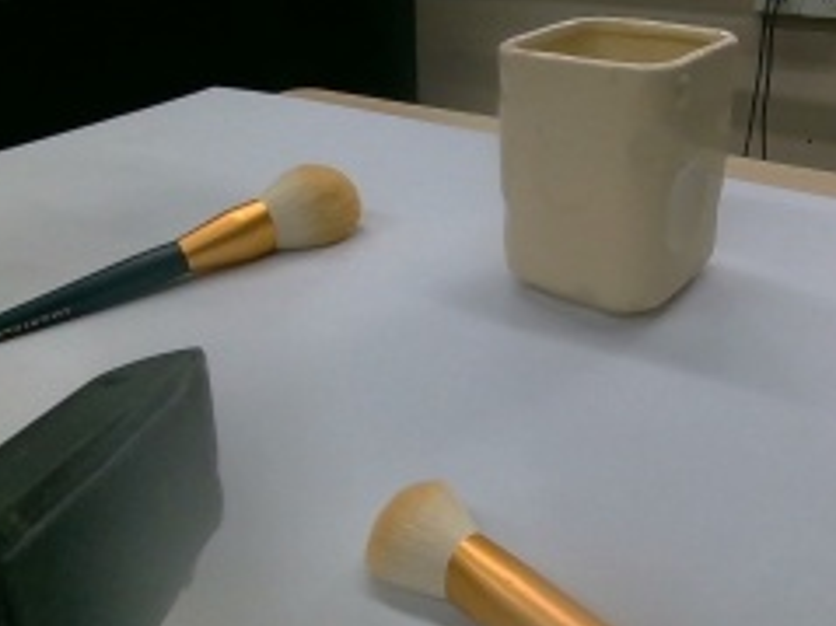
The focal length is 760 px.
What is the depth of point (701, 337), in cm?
31.8
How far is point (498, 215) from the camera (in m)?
0.431
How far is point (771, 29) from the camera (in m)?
1.416
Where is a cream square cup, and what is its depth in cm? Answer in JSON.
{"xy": [617, 162], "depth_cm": 29.1}
